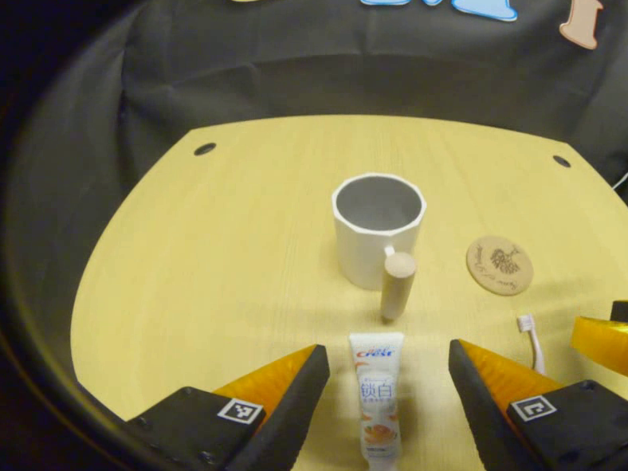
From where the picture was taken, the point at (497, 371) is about 7.9cm away.
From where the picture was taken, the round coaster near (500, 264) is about 25.3cm away.
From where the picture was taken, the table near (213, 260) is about 32.7cm away.
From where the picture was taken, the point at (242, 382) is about 10.0cm away.
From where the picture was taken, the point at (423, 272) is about 27.4cm away.
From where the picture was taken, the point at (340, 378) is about 20.9cm away.
